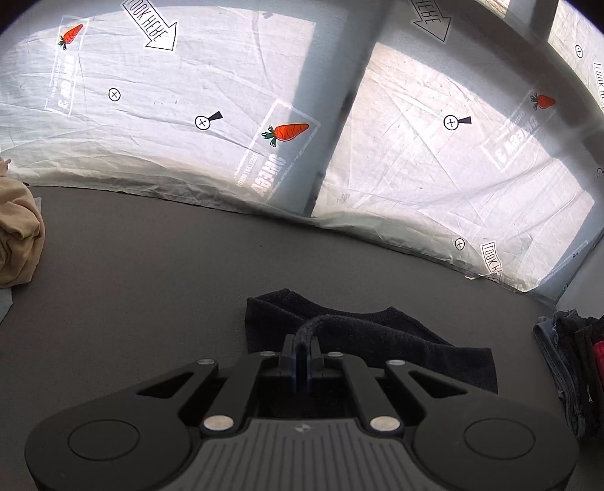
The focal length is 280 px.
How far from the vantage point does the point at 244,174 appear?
48.3 centimetres

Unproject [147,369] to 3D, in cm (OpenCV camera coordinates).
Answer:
(-16.8, 10.3, 26.5)

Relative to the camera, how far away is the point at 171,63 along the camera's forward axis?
323 millimetres

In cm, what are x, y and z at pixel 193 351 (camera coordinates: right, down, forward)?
(-12.3, 8.7, 29.9)

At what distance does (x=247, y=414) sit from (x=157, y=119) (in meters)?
0.51

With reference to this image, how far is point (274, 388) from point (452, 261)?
620 mm

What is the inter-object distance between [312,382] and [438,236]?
1.945 feet

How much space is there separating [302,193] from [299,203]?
0.072ft

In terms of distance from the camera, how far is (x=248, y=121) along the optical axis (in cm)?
40.8

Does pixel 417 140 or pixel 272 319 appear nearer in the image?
pixel 272 319

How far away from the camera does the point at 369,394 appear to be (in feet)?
0.24

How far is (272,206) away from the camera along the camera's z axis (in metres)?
0.52

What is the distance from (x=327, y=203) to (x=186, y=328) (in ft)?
1.11

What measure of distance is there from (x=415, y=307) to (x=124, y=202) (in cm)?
56.8

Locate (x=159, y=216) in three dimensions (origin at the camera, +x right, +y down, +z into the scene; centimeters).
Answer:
(-24.7, -10.2, 44.3)

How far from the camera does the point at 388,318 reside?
1.337 feet

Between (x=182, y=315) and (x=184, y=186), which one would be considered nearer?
(x=182, y=315)

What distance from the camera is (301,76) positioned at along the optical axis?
1.147 ft

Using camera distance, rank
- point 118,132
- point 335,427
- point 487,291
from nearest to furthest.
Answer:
point 335,427 → point 118,132 → point 487,291

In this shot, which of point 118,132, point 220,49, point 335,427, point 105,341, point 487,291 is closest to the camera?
point 335,427

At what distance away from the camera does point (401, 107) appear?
1.219ft

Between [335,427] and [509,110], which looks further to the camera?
[509,110]

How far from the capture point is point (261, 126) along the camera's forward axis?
414mm
